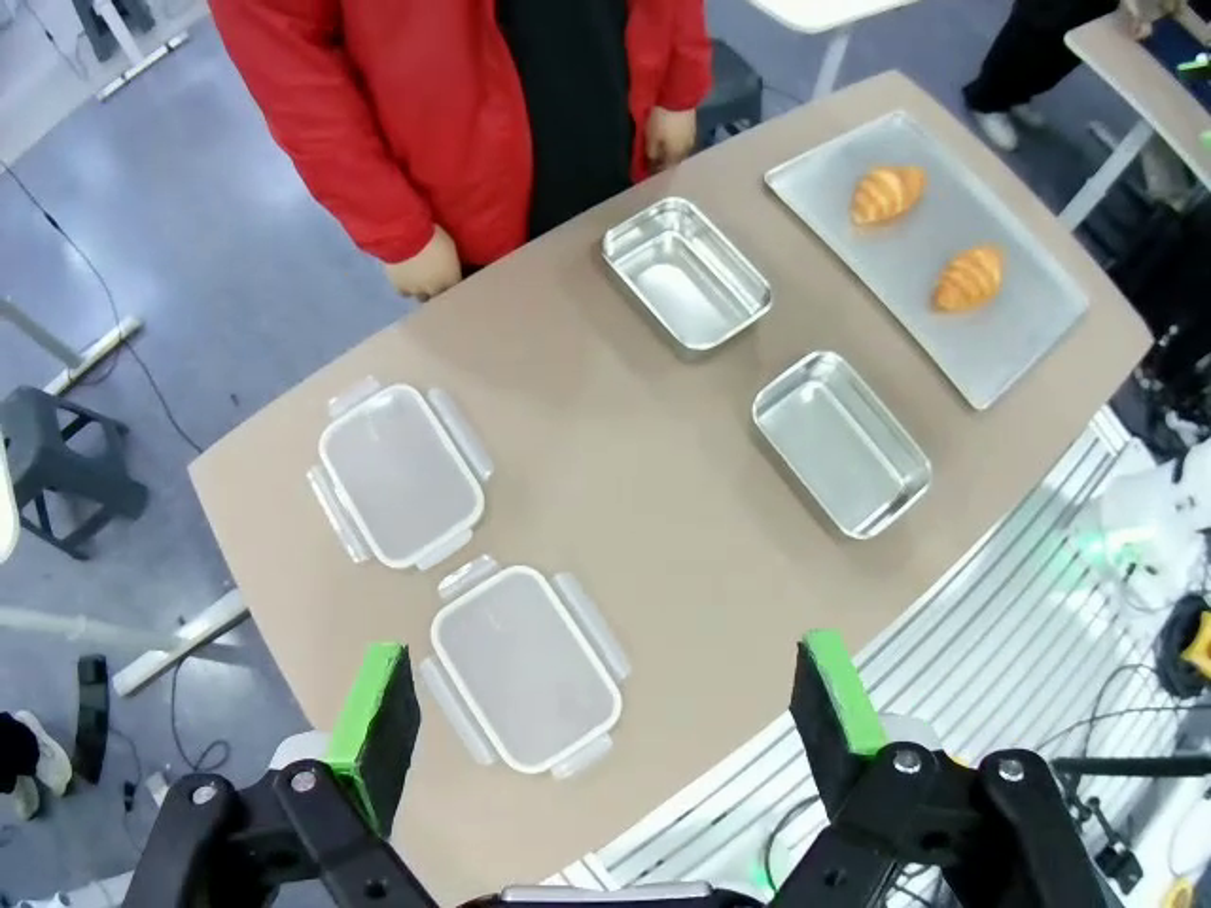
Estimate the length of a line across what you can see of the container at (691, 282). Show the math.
Actual size: about 18.0 cm
Edges: (636, 214), (735, 333)
Size in the image = sqrt((735 - 636)^2 + (333 - 214)^2) = 155 px
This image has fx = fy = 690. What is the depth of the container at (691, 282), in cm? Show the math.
Distance from the camera = focal length * actual size / size in the image = 690 * 18.0 / 155 = 80.1 cm
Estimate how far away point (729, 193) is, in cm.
82.9
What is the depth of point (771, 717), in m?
0.64
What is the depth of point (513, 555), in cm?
68.4
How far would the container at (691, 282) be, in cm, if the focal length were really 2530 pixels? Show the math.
Distance from the camera = focal length * actual size / size in the image = 2530 * 18.0 / 155 = 293.8 cm
